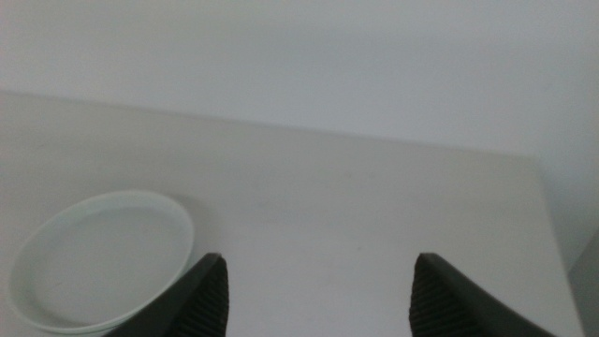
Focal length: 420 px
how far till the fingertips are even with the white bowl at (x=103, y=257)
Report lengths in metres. The white bowl at (x=103, y=257): 0.32 metres.
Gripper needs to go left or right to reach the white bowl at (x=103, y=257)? Left, I think.
